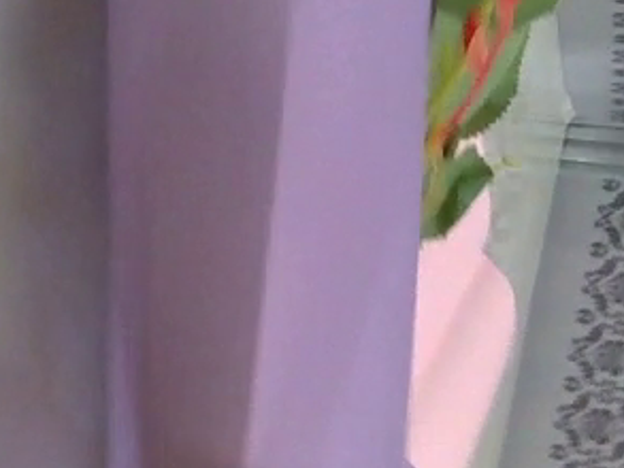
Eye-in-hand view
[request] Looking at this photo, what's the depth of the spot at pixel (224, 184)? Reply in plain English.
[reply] Roughly 9.5 cm.
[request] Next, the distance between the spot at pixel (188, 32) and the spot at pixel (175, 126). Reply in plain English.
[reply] Approximately 1.1 cm.
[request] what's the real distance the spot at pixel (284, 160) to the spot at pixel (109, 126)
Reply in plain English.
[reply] Roughly 2.9 cm in a straight line.
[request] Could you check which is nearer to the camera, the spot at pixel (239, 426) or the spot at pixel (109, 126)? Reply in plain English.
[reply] The spot at pixel (239, 426).
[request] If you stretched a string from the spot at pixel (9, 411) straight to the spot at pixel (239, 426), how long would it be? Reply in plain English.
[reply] ~3.6 cm
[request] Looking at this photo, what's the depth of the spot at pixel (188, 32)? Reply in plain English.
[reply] Around 9.5 cm.
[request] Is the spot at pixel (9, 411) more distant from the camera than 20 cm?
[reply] No
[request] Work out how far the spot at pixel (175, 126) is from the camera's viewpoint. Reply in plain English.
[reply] The camera is 9.4 cm from the spot at pixel (175, 126).
